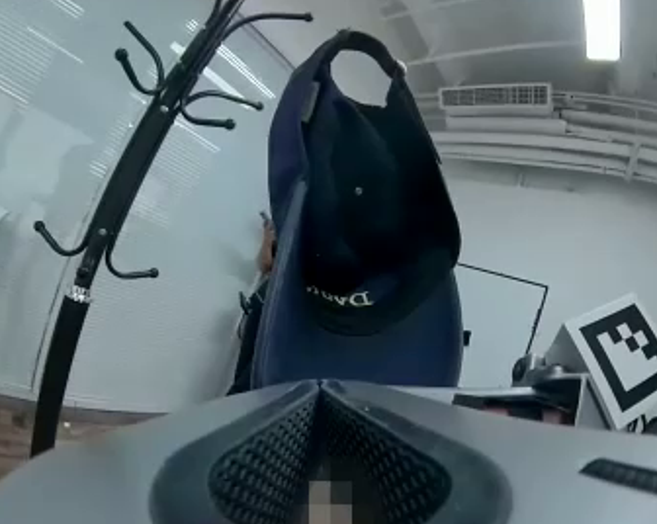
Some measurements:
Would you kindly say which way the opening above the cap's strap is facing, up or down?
It is facing up

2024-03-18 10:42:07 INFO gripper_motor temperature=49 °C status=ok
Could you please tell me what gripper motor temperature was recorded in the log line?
The recorded gripper motor temperature was 49 °C.

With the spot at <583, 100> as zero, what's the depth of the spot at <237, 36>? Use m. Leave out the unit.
-0.25

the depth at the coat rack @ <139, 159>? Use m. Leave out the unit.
0.41

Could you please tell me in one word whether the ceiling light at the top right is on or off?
On

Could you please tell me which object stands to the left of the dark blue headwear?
A black coat rack

